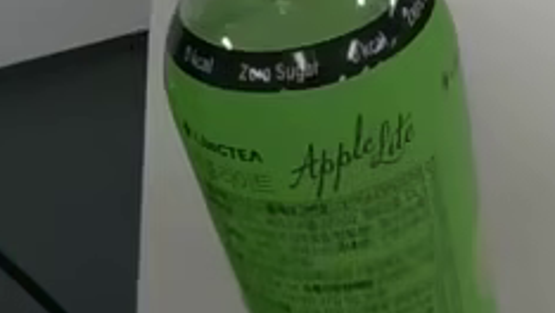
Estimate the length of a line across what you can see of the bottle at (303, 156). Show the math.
Real size ≈ 5.8 cm
Edge pixels: (196, 172), (468, 132)
Size in the image = √((468 − 196)² + (172 − 132)²) = 275 px
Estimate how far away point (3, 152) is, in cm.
172.1
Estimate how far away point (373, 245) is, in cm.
19.2
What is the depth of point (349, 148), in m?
0.177
